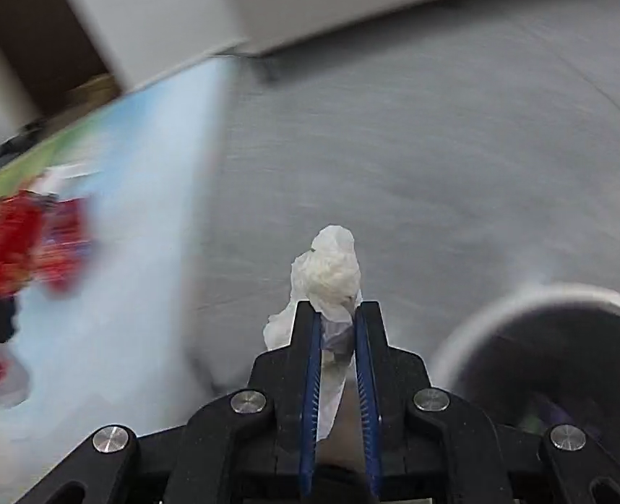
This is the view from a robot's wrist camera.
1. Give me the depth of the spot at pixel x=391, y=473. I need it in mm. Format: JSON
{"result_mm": 71}
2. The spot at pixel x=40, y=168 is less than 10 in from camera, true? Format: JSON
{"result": false}
